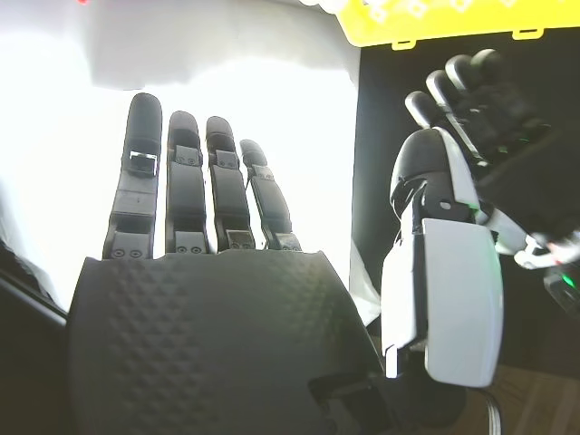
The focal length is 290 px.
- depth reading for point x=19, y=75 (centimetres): 27.4
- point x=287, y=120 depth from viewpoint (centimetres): 47.4
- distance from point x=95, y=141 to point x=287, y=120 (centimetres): 27.7
